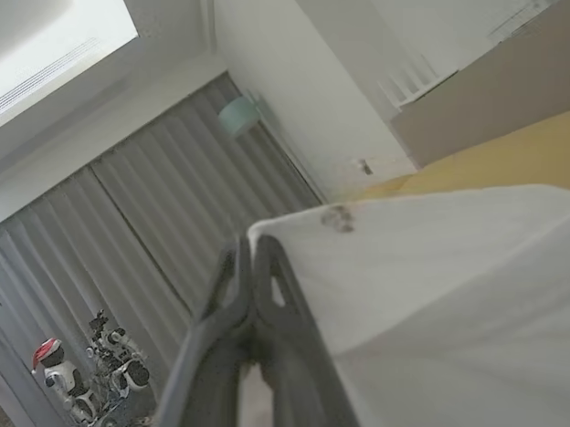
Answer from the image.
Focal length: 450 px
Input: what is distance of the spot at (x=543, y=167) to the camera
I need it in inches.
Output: I'd say 35.2 inches.
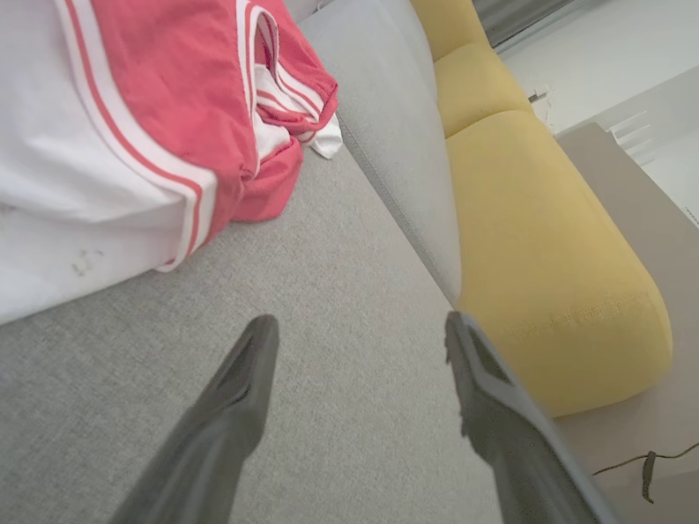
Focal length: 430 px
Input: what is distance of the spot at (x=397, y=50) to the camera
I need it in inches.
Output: I'd say 46.9 inches.
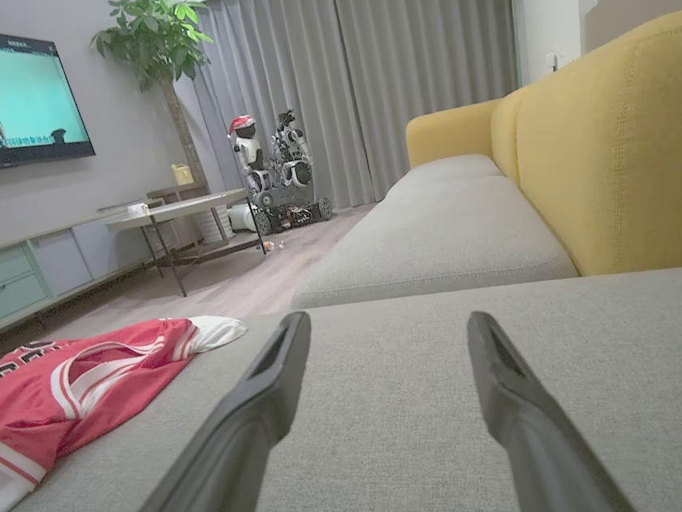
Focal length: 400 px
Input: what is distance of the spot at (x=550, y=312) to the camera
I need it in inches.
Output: I'd say 15.5 inches.
